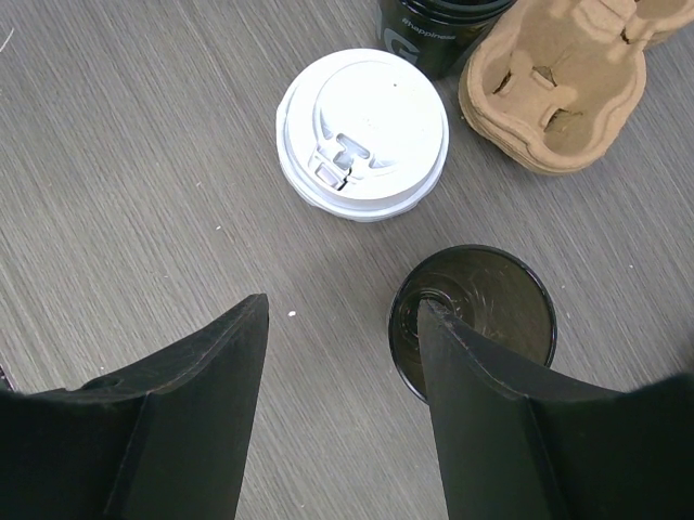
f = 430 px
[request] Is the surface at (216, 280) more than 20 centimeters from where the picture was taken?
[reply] yes
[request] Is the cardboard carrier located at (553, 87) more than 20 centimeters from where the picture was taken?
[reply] yes
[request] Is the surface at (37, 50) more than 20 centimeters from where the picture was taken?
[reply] yes
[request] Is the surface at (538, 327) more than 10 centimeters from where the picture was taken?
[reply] yes
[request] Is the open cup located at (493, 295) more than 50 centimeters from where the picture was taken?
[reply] no
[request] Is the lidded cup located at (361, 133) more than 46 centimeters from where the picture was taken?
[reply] no
